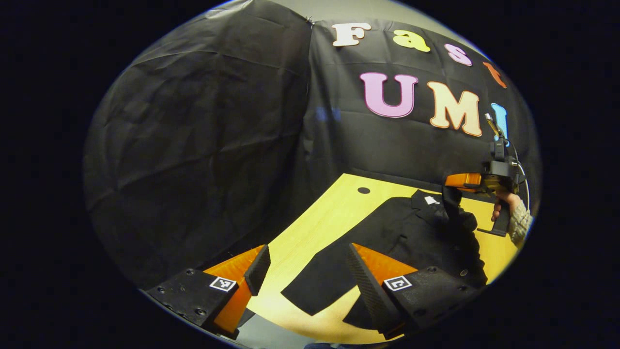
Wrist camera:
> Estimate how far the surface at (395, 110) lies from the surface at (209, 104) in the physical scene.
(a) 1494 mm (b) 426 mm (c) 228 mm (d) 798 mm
d
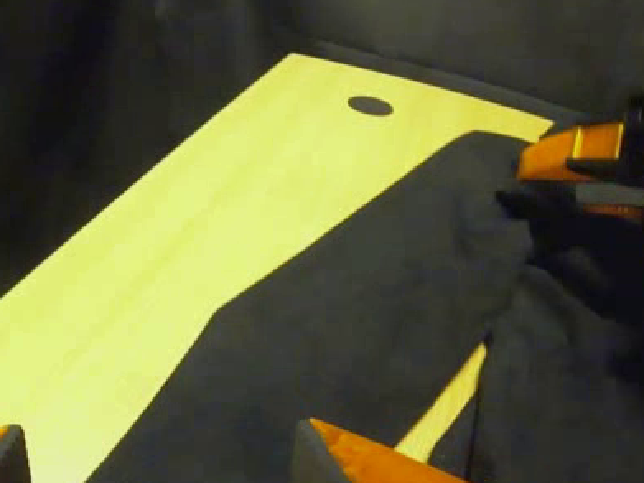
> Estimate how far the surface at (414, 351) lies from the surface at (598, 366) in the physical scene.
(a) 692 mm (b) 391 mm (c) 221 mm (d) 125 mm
d
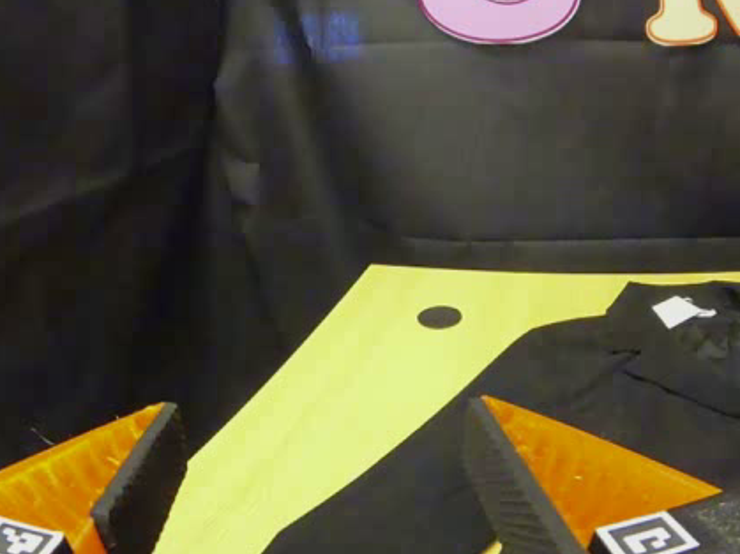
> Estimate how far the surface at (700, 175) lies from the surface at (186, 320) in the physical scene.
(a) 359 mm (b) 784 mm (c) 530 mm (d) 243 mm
b
